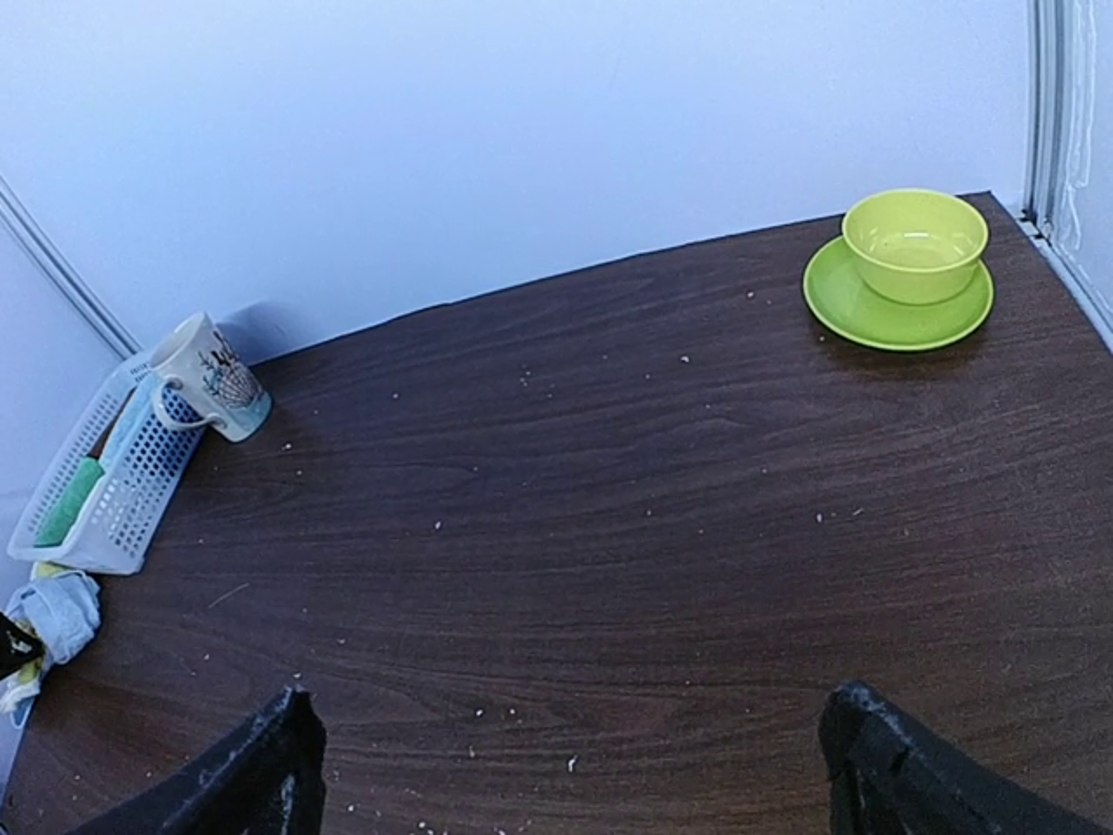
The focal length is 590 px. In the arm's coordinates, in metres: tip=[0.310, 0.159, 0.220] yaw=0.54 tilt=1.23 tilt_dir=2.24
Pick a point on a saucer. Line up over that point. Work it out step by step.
Saucer: at (840, 300)
Going straight down, the gripper lands at: (731, 818)
Error right in the picture: about 0.150 m
Error up in the picture: about 0.328 m
Picture right, in the arm's axes = (cos(yaw), sin(yaw)) = (cos(0.54), sin(0.54)) = (0.858, 0.514)
Picture up, in the arm's axes = (-sin(yaw), cos(yaw)) = (-0.514, 0.858)
Move = error right * picture right + error up * picture up = 0.150 * (0.858, 0.514) + 0.328 * (-0.514, 0.858) = (-0.040, 0.359) m
Goal = tip + move = (0.310, 0.159) + (-0.040, 0.359) = (0.270, 0.518) m
Distance to move = sqrt((-0.040)^2 + 0.359^2) = 0.361 m
Lined up before moving (within 0.02 m)? 0.361 >= 0.02, so no
